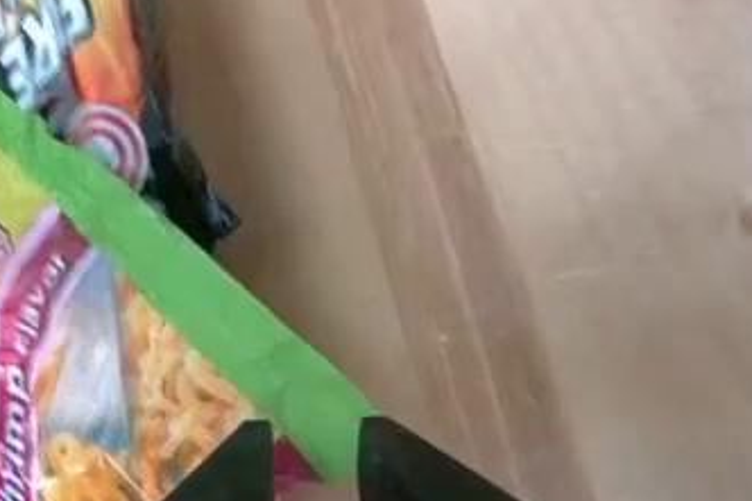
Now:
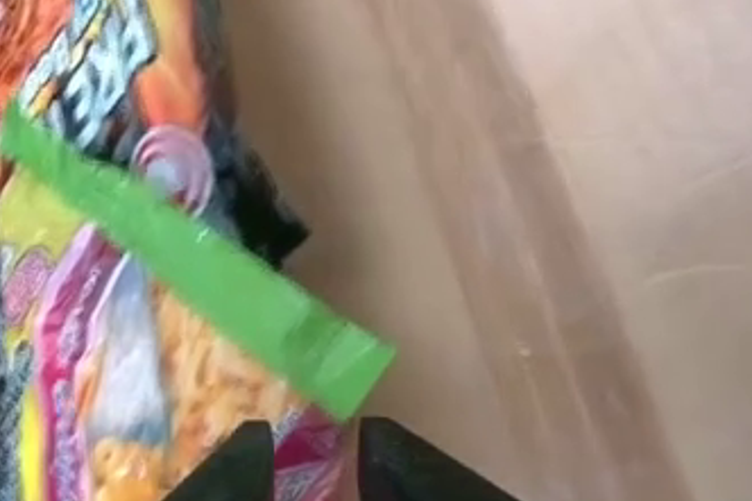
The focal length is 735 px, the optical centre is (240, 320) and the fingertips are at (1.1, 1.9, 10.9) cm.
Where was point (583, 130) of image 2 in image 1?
[503, 129]
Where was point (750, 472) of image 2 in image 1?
[642, 461]
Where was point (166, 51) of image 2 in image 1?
[102, 26]
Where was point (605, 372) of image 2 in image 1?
[516, 364]
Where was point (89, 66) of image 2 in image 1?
[24, 36]
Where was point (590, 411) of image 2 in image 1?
[501, 398]
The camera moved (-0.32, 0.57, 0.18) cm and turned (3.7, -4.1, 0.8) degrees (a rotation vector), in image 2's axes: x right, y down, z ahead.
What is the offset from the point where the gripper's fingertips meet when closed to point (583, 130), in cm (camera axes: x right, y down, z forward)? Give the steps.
Match in image 1: (503, 129)
Lens distortion: small
Without the rotation = (503, 129) rotated by (-3.7, 4.1, -0.8) degrees = (557, 170)
Shift in y = 170 − 130 = 40 px
Pixels from centre = 170 − 320 = -150 px
Depth = (focal length × move down − pixels from centre × move ahead) / shift = (735 × 0.57 − (-150) × 0.18) / 40 = (418.95 − (-27)) / 40 = 445.95 / 40 = 11.1 cm
Right of the camera = (x − centre x) × depth / focal length = (583 − 240) × 11.1 / 735 = 5.2 cm
Down from the camera = (y − centre y) × depth / focal length = (130 − 320) × 11.1 / 735 = -2.9 cm
From the fingertips = (right, down, depth) − fingertips = (5.2, -2.9, 11.1) − (1.1, 1.9, 10.9) = (4.1, -4.8, 0.2) cm
Between the fingers? no
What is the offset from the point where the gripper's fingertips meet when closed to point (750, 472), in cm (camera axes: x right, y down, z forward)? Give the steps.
Match in image 1: (642, 461)
Lens distortion: small
Without the rotation = (642, 461) rotated by (-3.7, 4.1, -0.8) degrees = (722, 512)
Shift in y = 512 − 472 = 40 px
Pixels from centre = 512 − 320 = 192 px
Depth = (focal length × move down − pixels from centre × move ahead) / shift = (735 × 0.57 − 192 × 0.18) / 40 = (418.95 − 34.56) / 40 = 384.39 / 40 = 9.6 cm
Right of the camera = (x − centre x) × depth / focal length = (750 − 240) × 9.6 / 735 = 6.7 cm
Down from the camera = (y − centre y) × depth / focal length = (472 − 320) × 9.6 / 735 = 2.0 cm
From the fingertips = (right, down, depth) − fingertips = (6.7, 2.0, 9.6) − (1.1, 1.9, 10.9) = (5.6, 0.1, -1.3) cm
Between the fingers? no
